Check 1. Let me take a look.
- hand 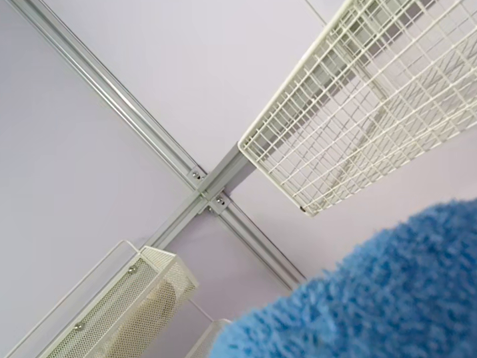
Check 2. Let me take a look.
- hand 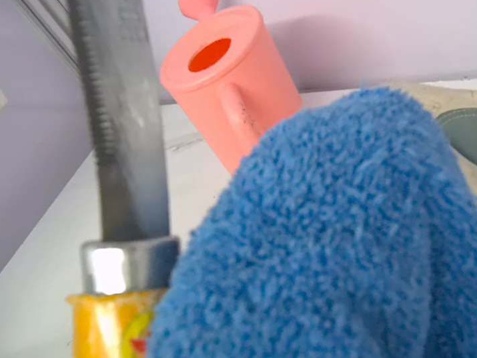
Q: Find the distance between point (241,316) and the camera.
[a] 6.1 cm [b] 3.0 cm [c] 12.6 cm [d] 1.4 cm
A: a
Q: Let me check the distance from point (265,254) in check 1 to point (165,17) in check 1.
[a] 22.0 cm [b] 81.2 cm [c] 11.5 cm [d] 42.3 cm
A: d
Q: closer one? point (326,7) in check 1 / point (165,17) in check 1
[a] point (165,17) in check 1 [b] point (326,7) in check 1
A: b
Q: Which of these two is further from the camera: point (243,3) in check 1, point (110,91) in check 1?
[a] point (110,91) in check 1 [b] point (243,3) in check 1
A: a
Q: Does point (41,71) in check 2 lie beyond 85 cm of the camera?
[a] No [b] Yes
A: a
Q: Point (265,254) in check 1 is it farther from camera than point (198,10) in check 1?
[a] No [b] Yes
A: b
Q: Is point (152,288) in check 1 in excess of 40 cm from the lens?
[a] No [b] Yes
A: b
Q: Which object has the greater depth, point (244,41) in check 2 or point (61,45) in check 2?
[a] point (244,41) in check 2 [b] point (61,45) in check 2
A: b
